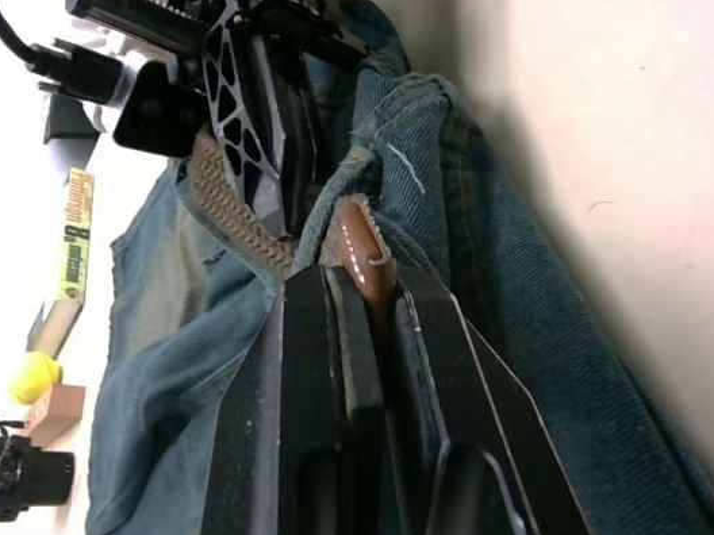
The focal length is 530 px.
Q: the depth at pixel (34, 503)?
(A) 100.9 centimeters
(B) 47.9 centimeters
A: B
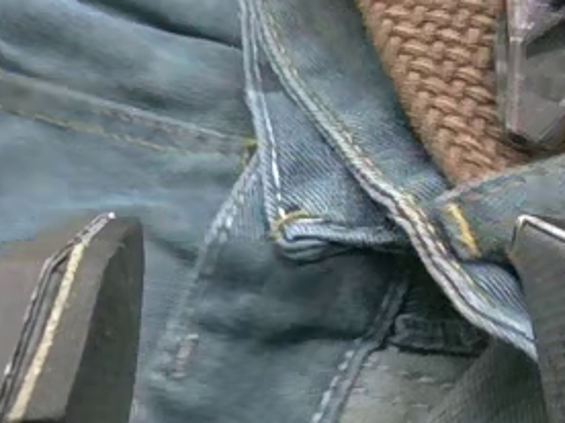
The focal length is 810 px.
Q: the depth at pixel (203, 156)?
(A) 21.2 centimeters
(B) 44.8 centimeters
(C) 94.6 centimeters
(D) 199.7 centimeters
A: A
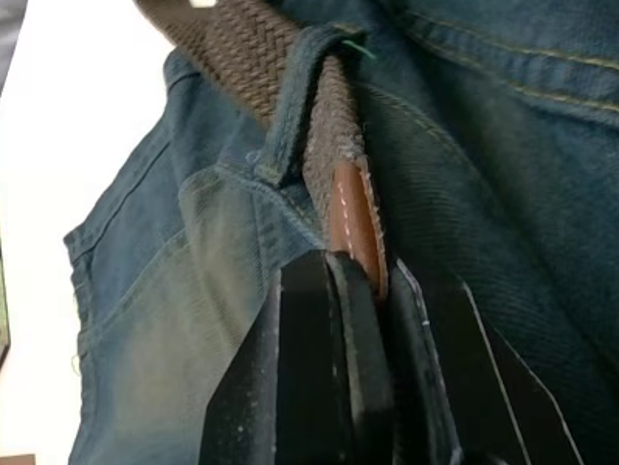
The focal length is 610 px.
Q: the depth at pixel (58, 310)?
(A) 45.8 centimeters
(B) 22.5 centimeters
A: A
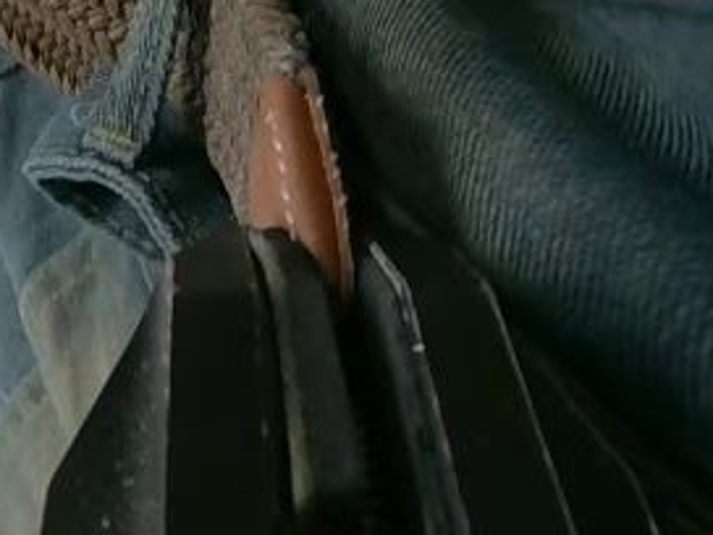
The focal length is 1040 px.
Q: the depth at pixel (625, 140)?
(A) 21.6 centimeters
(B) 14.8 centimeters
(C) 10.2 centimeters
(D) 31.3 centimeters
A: C
